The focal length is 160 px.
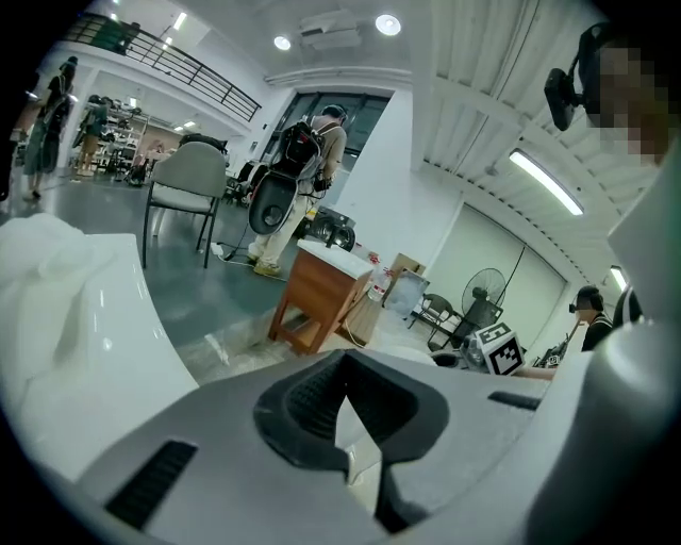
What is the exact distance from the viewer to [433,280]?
10.008 feet

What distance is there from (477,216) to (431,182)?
118.9 cm

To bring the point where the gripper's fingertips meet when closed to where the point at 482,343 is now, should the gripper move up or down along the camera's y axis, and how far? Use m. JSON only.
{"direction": "down", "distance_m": 0.068}

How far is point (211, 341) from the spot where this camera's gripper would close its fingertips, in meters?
0.870

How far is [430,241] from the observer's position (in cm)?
298.1

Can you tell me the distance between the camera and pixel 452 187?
2.693 meters

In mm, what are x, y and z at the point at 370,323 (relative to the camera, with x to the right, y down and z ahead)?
(353, 643, 1887)

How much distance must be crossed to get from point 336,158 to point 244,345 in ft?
4.889

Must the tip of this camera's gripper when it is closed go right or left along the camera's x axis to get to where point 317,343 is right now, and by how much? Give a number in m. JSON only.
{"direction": "left", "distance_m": 0.161}

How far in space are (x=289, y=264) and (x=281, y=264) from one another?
5.30 inches

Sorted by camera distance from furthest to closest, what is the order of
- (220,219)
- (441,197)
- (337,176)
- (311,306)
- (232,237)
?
1. (337,176)
2. (441,197)
3. (220,219)
4. (232,237)
5. (311,306)

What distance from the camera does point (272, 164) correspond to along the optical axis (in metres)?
1.003

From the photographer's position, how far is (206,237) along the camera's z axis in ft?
4.699

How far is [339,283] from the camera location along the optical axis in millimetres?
877

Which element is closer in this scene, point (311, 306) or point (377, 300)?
point (311, 306)

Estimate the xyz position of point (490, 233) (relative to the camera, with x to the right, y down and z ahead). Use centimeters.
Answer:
(306.9, -75.9, 260.3)

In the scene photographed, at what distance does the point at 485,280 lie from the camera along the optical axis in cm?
178.2

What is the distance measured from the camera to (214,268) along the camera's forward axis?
1059 millimetres

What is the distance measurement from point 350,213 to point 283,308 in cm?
288.7

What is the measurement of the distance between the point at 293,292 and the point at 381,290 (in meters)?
1.951

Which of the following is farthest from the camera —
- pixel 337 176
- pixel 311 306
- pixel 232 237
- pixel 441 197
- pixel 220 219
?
pixel 337 176

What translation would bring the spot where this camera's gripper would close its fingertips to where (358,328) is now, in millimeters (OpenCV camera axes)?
(165, 565, 1540)

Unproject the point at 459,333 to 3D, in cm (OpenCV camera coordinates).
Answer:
(212.9, 115.5, 243.9)

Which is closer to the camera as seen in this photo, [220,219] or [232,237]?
[232,237]

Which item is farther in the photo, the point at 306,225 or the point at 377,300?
the point at 306,225

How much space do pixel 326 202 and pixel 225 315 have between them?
373.0cm

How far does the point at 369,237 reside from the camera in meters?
3.350
